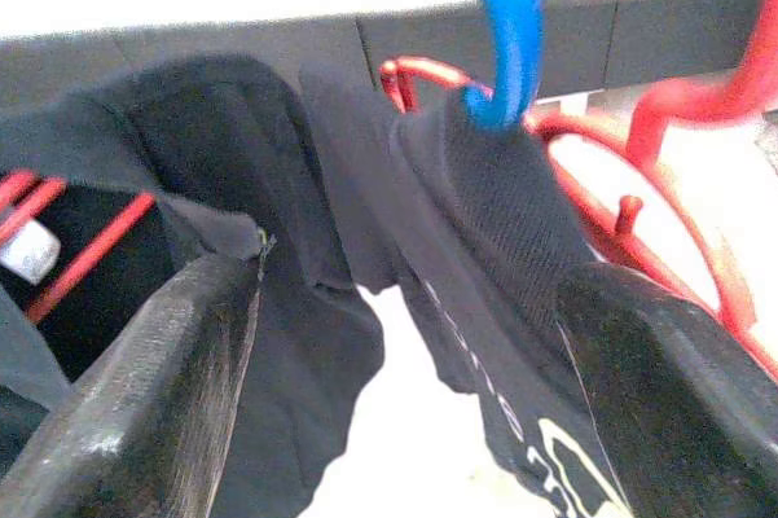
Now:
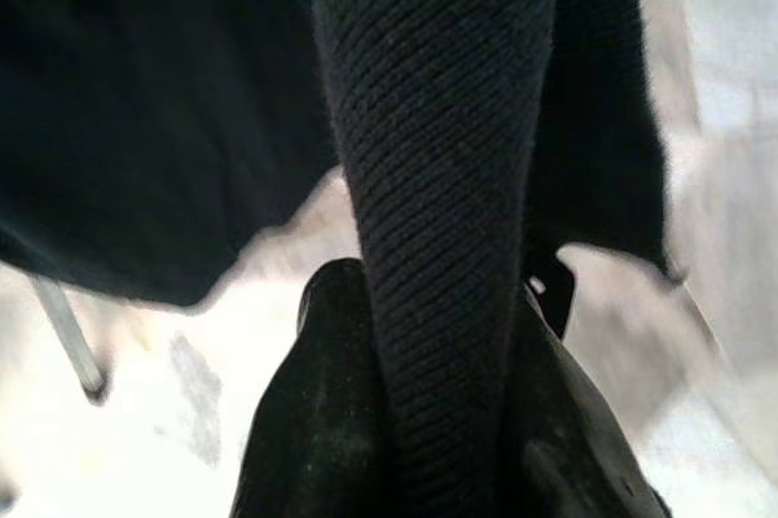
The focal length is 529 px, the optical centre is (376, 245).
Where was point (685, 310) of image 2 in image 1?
hidden
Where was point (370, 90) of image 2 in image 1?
moved
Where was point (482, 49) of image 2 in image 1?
moved
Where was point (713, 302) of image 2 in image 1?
hidden
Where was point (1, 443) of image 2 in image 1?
out of view
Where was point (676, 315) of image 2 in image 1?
hidden
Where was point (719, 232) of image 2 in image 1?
hidden
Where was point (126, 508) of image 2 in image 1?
out of view
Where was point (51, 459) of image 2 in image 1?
out of view
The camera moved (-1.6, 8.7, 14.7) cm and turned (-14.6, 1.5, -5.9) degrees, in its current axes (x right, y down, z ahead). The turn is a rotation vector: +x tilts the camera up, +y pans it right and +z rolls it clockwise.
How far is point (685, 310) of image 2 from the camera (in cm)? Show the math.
In image 1: hidden, so can't triangulate
Estimated depth ≈ 67.2 cm
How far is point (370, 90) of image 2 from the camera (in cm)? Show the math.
In image 1: it moved, so can't triangulate
Estimated depth ≈ 5.6 cm
